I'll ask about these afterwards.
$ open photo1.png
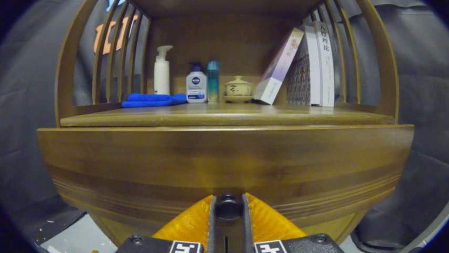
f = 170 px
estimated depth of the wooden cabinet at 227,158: 14 cm.
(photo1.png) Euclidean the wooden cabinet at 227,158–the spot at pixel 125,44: 44 cm.
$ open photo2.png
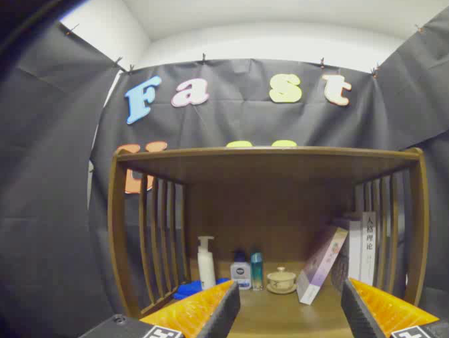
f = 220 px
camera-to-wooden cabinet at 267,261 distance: 57 cm.
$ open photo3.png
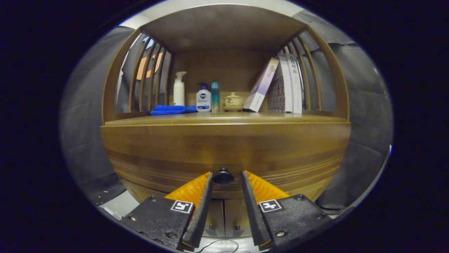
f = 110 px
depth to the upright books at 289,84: 30 cm.
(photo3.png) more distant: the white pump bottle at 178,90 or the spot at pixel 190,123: The white pump bottle at 178,90.
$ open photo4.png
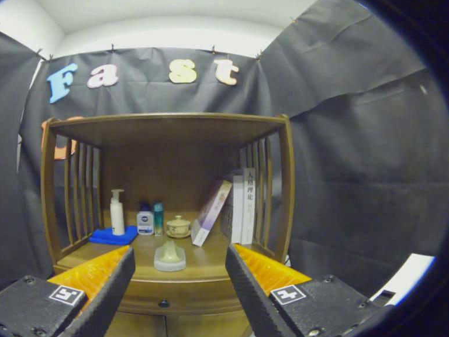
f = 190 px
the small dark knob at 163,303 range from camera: 30 cm.
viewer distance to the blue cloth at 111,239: 47 cm.
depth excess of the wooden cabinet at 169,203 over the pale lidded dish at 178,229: 9 cm.
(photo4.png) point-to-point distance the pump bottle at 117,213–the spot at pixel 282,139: 58 cm.
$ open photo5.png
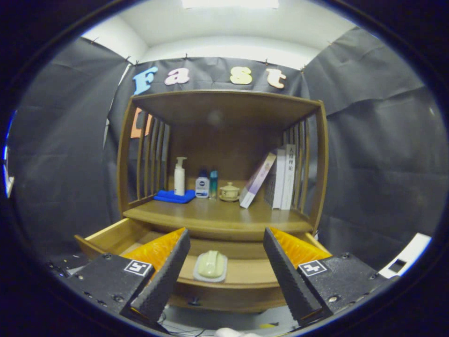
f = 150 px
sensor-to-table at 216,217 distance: 41 cm.
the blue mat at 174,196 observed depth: 54 cm.
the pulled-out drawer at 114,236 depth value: 25 cm.
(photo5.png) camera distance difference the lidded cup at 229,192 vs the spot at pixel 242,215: 16 cm.
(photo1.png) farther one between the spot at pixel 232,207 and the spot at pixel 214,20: The spot at pixel 214,20.
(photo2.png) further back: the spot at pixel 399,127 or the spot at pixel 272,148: The spot at pixel 399,127.
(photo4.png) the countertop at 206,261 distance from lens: 44 cm.
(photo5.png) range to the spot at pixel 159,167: 59 cm.
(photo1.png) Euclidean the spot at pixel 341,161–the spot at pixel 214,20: 56 cm.
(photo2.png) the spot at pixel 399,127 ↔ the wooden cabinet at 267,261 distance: 101 cm.
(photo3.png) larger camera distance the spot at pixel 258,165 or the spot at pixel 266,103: The spot at pixel 266,103.
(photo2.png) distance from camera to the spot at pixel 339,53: 117 cm.
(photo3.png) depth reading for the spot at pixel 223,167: 15 cm.
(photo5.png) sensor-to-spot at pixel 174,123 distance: 62 cm.
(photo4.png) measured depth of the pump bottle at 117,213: 55 cm.
